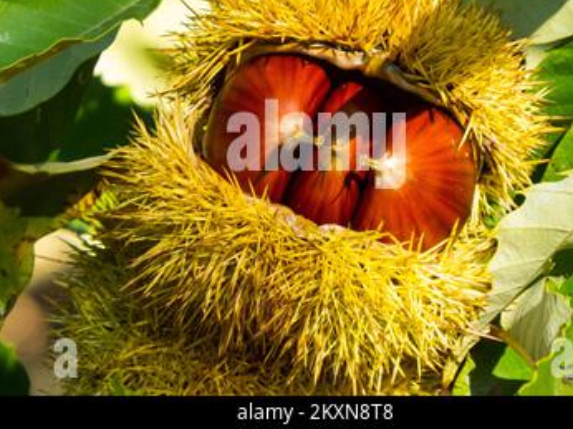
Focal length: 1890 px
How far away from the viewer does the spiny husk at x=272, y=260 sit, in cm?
Around 33.1 cm.

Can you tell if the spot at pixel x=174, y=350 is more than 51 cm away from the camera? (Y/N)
N.

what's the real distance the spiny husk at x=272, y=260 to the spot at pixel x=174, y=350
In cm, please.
Around 3.1 cm.

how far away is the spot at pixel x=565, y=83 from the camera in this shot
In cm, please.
Around 36.5 cm.

